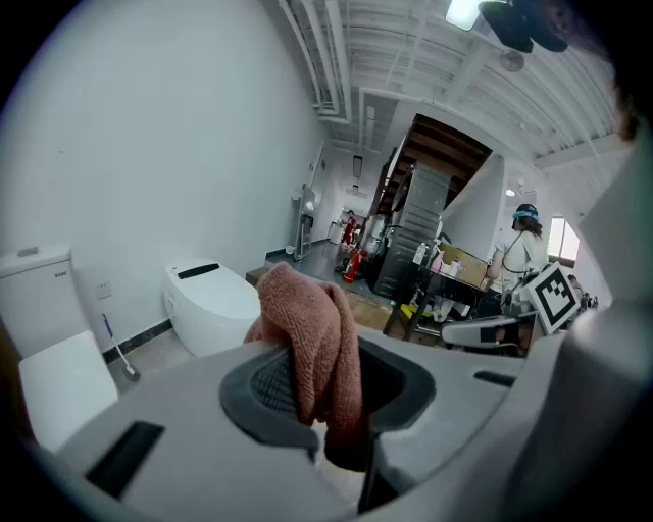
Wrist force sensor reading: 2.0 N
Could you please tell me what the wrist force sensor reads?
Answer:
The wrist force sensor reads 2.0 N.
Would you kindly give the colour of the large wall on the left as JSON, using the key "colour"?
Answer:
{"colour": "white"}
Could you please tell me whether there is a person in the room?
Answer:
Yes, there is a person on the right side of the room.
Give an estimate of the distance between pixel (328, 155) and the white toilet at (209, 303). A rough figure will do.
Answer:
approx. 3.3 meters
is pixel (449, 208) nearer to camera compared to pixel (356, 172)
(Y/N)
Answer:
Y
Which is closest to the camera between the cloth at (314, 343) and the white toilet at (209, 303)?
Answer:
the cloth
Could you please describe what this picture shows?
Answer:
A wide-angle view from a gripper shows a cloth at its dark jaws, with two white toilets and a toilet brush along a white wall and a person standing near a cluttered table in the background.
